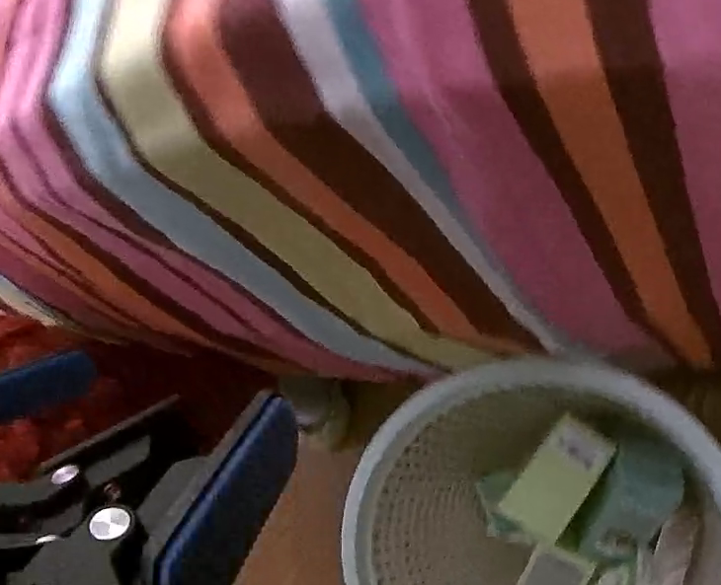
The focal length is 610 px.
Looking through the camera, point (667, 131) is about 12.6 centimeters away.
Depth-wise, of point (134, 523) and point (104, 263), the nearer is point (134, 523).
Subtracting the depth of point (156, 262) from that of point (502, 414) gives 12.9 centimeters.
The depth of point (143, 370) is 41.9 centimeters.
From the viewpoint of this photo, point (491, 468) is 47.0 centimeters away.
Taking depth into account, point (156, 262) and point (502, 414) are 25.4 centimeters apart.
